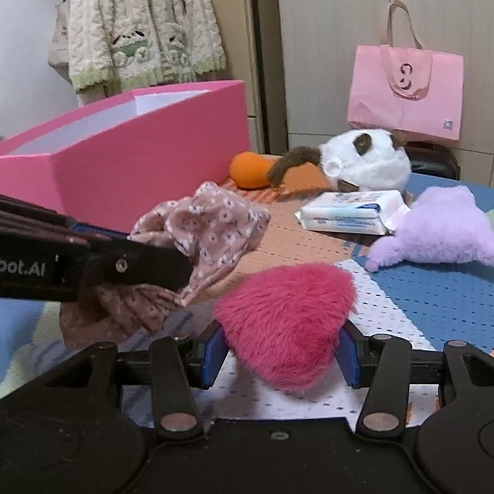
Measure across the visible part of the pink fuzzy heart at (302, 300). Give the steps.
Real span ≈ 5.5 cm
Edge pixels: (245, 366), (333, 265)
Span in the image = √((333 - 245)² + (366 - 265)²) = 134 px
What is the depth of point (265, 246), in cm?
27.7
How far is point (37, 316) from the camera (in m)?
0.211
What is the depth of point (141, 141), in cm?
26.0
